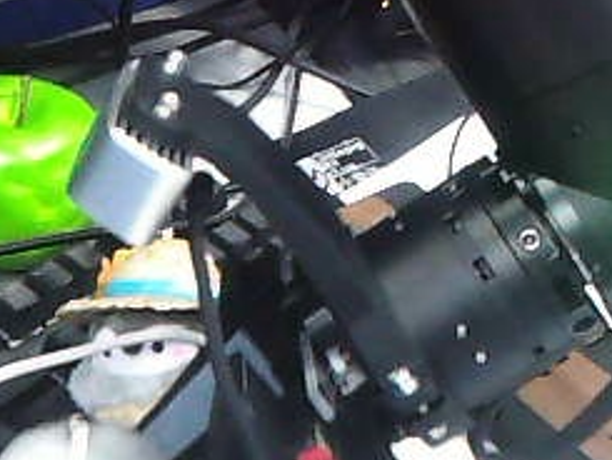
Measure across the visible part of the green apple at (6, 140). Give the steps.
Actual size ≈ 7.5 cm
Opposite edges: (6, 73), (6, 243)
Size in the image = 243 - 73 = 170 px
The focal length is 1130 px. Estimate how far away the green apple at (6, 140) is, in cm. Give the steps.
Distance from the camera = focal length · actual size / size in the image = 1130 · 7.5 / 170 = 49.9 cm
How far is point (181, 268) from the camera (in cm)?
38.2
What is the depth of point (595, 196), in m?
0.27
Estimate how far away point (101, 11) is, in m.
0.71
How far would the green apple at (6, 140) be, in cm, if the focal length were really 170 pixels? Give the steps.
Distance from the camera = focal length · actual size / size in the image = 170 · 7.5 / 170 = 7.5 cm
